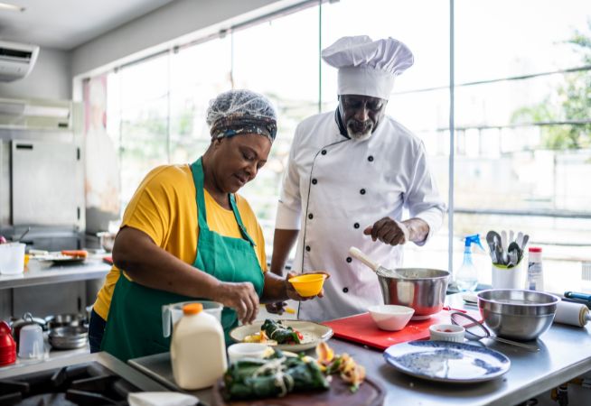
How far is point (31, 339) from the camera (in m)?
3.25
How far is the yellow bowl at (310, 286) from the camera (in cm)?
169.9
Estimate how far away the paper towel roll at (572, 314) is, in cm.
183.5
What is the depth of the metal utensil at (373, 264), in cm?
189.2
